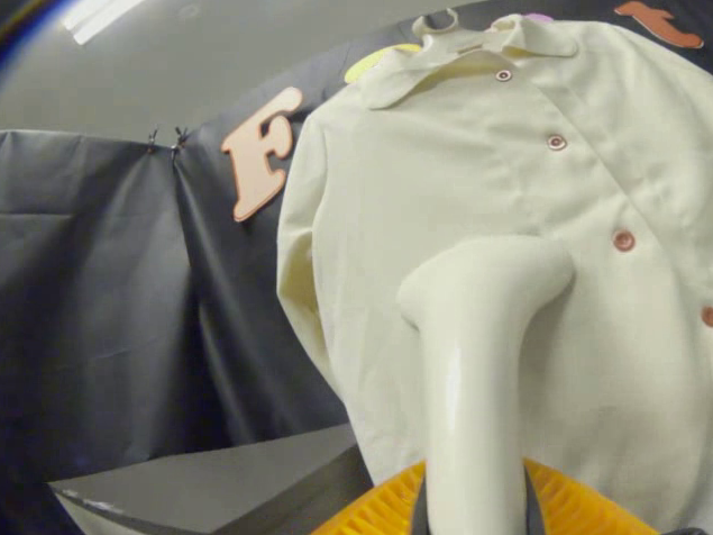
depth check: the spot at column 502, row 46 vs the spot at column 544, row 390, which is farther
The spot at column 502, row 46

Is the cream button-front collared shirt at column 584, row 261 nearer to the camera than the spot at column 623, row 420, or the other way round?
The spot at column 623, row 420

Estimate how far from the lens the spot at column 630, row 482 is. (in cm)
13.5 cm

i need the depth for the spot at column 679, row 128
(in cm)
18.9 cm

I'm checking: the spot at column 619, row 308 further than 43 cm from the camera? Yes or no?
No

